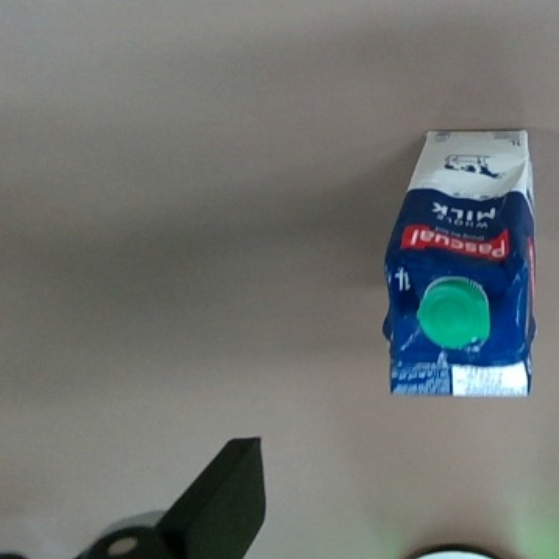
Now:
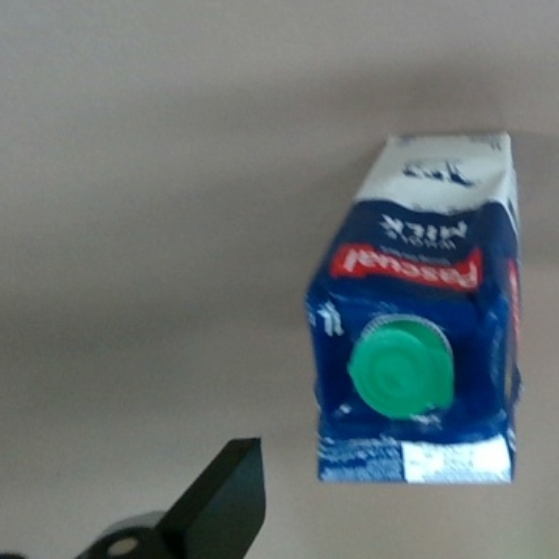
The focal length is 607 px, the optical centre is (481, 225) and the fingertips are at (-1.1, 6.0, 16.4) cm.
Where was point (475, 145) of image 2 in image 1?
[499, 142]
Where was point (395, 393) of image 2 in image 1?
[449, 331]
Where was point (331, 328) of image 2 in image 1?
[403, 285]
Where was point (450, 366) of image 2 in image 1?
[487, 313]
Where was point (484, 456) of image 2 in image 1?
[509, 377]
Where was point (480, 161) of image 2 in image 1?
[504, 157]
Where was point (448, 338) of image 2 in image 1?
[486, 293]
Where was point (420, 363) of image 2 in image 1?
[467, 310]
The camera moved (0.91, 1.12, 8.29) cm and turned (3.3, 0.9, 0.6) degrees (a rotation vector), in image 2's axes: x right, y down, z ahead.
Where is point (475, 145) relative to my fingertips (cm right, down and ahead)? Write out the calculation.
Match in image 1: (499, 142)
Lens distortion: small
Corrected for the turn = (499, 142) rotated by (-3.3, -0.9, -0.6) degrees = (489, 177)
Parallax in y = 177 − 145 = 32 px
Pixels from centre = 177 − 225 = -48 px
Depth = (focal length × move down − pixels from centre × move ahead) / parallax = (607 × 1.12 − (-48) × 8.29) / 32 = (679.84 − (-397.92)) / 32 = 1077.76 / 32 = 33.7 cm
Right of the camera = (x − centre x) × depth / focal length = (475 − 481) × 33.7 / 607 = -0.3 cm
Down from the camera = (y − centre y) × depth / focal length = (145 − 225) × 33.7 / 607 = -4.4 cm
Offset = (right, down, depth) − fingertips = (-0.3, -4.4, 33.7) − (-1.1, 6.0, 16.4) = (0.8, -10.4, 17.3) cm
Is that point where the fingertips would close? no
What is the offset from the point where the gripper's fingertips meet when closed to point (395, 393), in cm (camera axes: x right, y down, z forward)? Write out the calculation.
Match in image 1: (449, 331)
Lens distortion: small
Corrected for the turn = (449, 331) rotated by (-3.3, -0.9, -0.6) degrees = (440, 368)
Parallax in x = 440 − 395 = 45 px
Pixels from centre = 440 − 481 = -41 px
Depth = (focal length × move right − pixels from centre × move ahead) / parallax = (607 × 0.91 − (-41) × 8.29) / 45 = (552.37 − (-339.89)) / 45 = 892.26 / 45 = 19.8 cm
Right of the camera = (x − centre x) × depth / focal length = (395 − 481) × 19.8 / 607 = -2.8 cm
Down from the camera = (y − centre y) × depth / focal length = (393 − 225) × 19.8 / 607 = 5.5 cm
Offset = (right, down, depth) − fingertips = (-2.8, 5.5, 19.8) − (-1.1, 6.0, 16.4) = (-1.7, -0.5, 3.4) cm
Is that point where the fingertips would close? no
